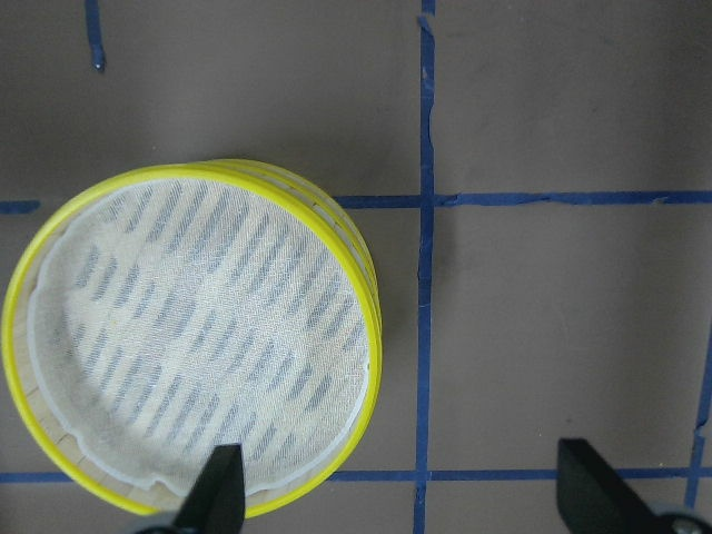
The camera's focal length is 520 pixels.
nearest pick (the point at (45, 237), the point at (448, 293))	The point at (45, 237)
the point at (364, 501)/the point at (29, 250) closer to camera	The point at (29, 250)
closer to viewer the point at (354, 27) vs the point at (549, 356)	The point at (354, 27)
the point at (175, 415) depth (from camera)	346 mm
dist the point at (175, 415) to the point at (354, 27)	296 mm
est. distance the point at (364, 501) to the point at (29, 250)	332 mm
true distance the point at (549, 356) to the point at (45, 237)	368 mm
